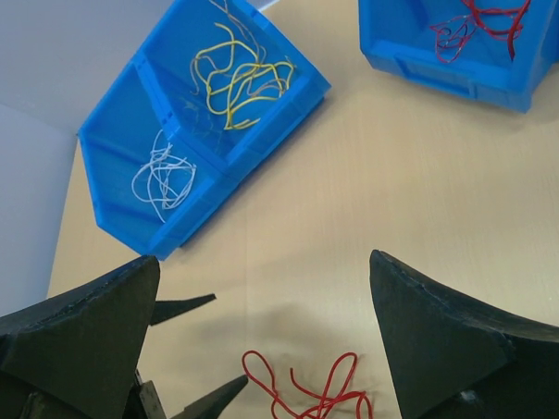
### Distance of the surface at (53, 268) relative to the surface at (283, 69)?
I'd say 59.8 cm.

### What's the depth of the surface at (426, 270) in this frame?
31.0 cm, roughly.

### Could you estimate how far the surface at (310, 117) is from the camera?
Somewhere near 43.5 cm.

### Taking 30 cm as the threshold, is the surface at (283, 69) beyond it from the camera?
Yes.

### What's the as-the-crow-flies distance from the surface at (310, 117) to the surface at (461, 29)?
It comes to 17.3 cm.

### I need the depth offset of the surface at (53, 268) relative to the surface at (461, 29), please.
About 37.1 cm further away.

